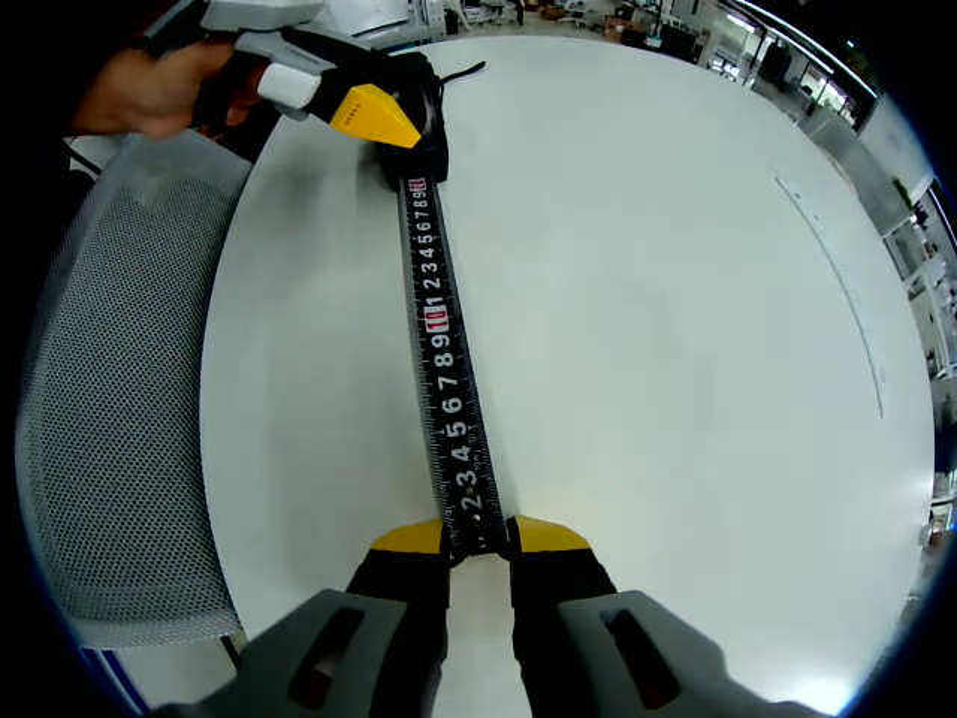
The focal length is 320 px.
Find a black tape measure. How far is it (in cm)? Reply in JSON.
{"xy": [456, 442], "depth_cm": 12.3}
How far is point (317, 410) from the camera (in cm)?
14.3
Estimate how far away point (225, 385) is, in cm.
15.0
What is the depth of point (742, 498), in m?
0.119
